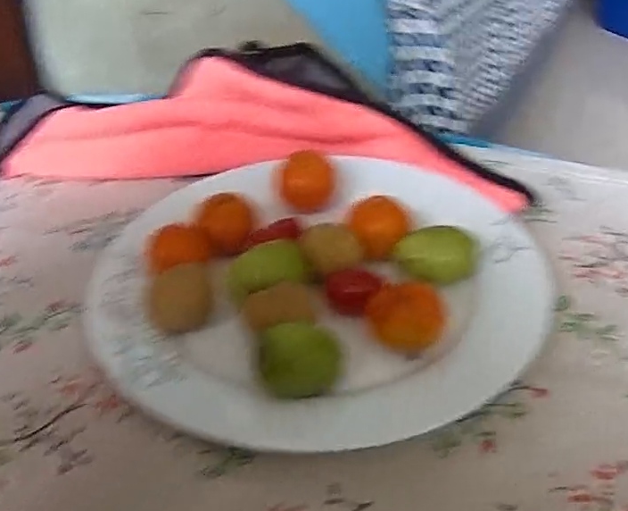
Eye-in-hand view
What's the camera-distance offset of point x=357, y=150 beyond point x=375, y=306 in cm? Just about 13.4 cm.
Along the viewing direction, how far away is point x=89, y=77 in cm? Looks like 55.6 cm.
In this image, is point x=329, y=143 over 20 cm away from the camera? Yes.
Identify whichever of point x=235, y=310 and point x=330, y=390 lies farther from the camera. The farther one is point x=235, y=310.
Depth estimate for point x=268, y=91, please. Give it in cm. Estimated at 40.8 cm.
